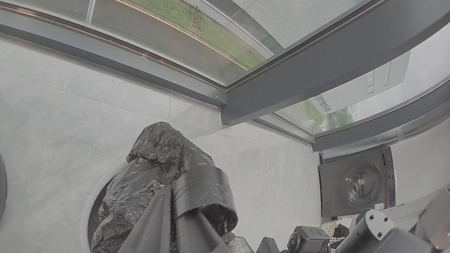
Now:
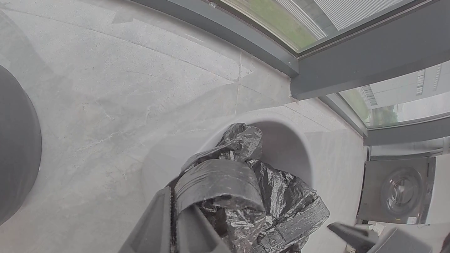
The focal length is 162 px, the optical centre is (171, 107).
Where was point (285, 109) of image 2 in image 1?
[216, 136]
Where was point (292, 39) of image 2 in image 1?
[220, 75]
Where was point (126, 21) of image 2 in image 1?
[72, 75]
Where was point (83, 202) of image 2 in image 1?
[43, 228]
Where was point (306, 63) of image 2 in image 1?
[234, 93]
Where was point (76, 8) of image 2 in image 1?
[30, 63]
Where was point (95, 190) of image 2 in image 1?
[52, 217]
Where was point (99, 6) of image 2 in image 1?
[49, 62]
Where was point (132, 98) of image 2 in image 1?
[77, 141]
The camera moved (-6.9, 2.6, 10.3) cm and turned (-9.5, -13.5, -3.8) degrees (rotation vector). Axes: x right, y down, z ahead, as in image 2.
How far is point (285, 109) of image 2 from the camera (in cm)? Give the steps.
In image 1: (216, 136)
Lens distortion: too large to triangulate
Depth ≈ 50.4 cm
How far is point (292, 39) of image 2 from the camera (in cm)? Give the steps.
In image 1: (220, 75)
Lens distortion: too large to triangulate
Depth ≈ 46.8 cm
